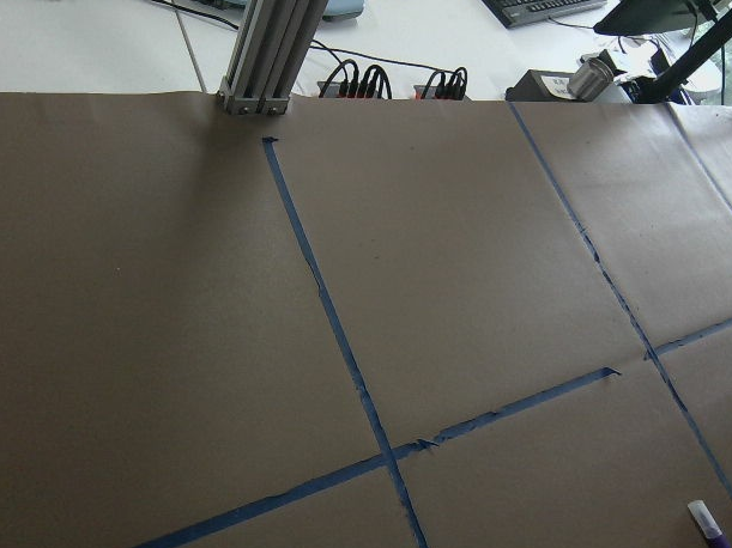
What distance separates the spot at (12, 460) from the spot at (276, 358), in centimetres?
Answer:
About 19.8 centimetres
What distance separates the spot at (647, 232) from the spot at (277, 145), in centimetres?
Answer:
About 55.1 centimetres
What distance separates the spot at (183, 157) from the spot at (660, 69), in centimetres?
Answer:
About 123.1 centimetres
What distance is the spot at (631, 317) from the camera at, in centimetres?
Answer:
About 70.0 centimetres
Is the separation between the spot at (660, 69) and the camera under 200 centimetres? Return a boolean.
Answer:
True
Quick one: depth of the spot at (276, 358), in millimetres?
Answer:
About 473 millimetres
